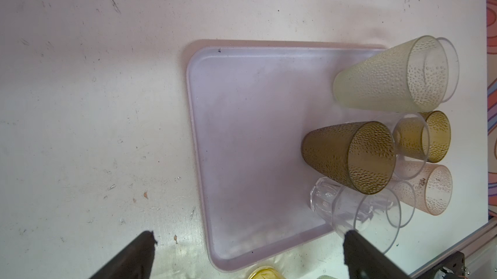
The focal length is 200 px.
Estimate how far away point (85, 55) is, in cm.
19.8
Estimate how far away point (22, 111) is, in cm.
18.3
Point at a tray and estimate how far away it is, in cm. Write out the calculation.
Location: (261, 98)
Edges: (281, 251), (283, 47)
Apparent size = √((283 - 281)² + (251 - 47)²) = 204 px
Physical size ≈ 27.8 cm
Depth = focal length · physical size / apparent size = 200 · 27.8 / 204 = 27.3 cm
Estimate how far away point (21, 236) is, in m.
0.187
